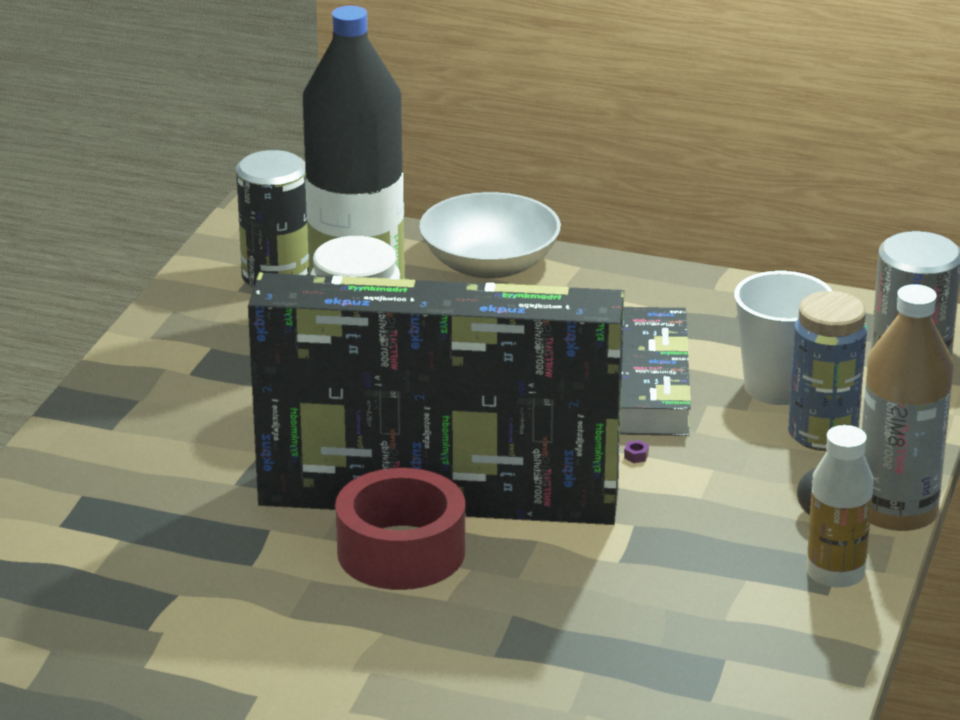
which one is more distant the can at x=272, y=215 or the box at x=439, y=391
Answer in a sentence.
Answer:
Between the can at x=272, y=215 and the box at x=439, y=391, the more distant from the lens is the can.
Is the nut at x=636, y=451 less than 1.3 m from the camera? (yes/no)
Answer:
no
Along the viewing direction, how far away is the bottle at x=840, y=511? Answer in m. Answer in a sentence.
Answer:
Measured from the camera, the bottle at x=840, y=511 is 2.15 m away.
